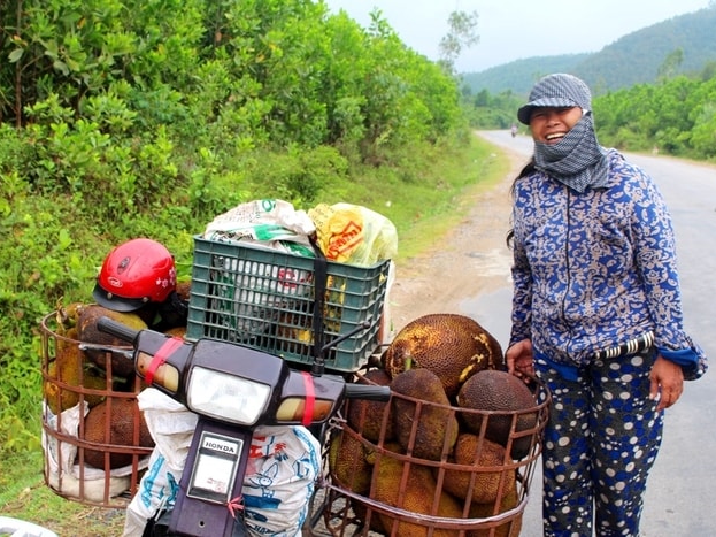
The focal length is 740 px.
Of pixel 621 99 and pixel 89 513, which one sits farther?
pixel 621 99

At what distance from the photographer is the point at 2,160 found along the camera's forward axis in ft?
16.5

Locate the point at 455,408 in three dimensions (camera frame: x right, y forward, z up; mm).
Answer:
(271, 2056, -390)

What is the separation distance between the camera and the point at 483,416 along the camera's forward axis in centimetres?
209

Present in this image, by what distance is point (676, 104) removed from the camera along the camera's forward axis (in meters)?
34.2

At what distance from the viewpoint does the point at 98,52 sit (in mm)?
6005

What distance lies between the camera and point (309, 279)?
2.19 meters

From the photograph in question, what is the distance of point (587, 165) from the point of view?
2.24m

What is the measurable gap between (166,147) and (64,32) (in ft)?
3.68

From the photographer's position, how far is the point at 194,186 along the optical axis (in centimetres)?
606

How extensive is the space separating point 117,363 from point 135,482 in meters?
0.36

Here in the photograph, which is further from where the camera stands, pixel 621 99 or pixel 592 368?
pixel 621 99

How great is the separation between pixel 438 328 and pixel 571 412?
0.52 meters

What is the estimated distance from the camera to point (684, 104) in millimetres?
33838

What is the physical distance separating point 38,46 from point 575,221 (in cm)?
465

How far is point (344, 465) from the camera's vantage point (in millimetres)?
2306

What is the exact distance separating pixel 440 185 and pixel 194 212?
34.5ft

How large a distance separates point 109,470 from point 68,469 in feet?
0.48

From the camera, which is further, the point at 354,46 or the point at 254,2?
the point at 354,46

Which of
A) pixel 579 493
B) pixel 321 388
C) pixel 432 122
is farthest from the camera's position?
pixel 432 122

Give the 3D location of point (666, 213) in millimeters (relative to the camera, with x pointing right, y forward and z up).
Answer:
(932, 2256, 167)

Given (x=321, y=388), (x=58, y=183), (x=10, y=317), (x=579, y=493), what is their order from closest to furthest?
(x=321, y=388) < (x=579, y=493) < (x=10, y=317) < (x=58, y=183)

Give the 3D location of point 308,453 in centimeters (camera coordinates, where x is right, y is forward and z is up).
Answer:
(-13, 191, -48)
